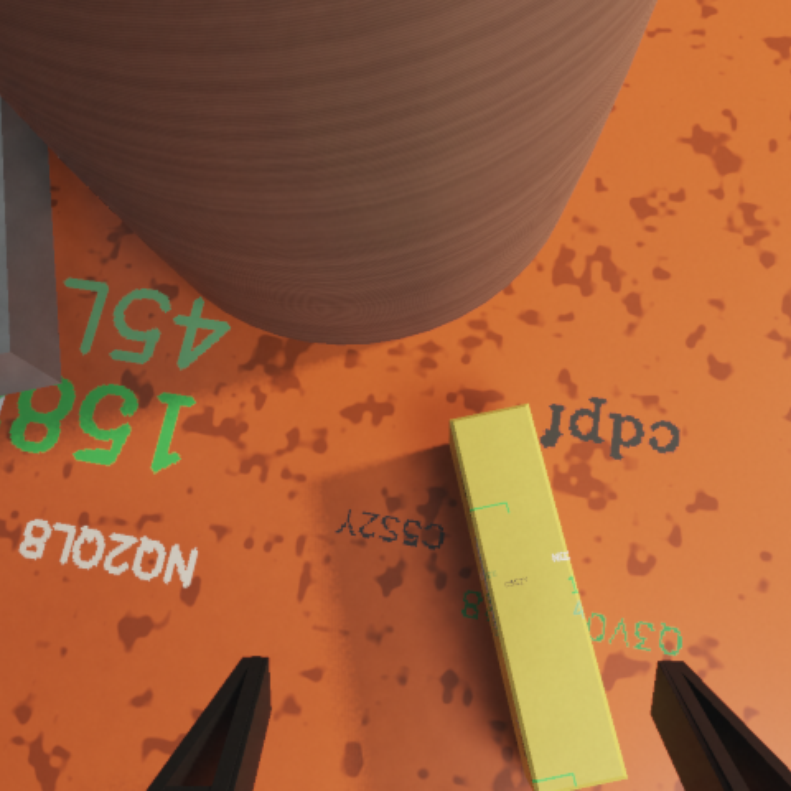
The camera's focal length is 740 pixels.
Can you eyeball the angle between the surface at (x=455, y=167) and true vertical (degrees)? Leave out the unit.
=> 3
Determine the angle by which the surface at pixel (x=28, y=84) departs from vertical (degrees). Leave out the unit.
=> 2
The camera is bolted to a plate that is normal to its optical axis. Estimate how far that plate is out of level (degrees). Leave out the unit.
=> 17
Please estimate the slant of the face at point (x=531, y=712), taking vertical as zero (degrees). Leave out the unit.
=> 89
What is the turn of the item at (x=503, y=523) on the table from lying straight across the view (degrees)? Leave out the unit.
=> 79
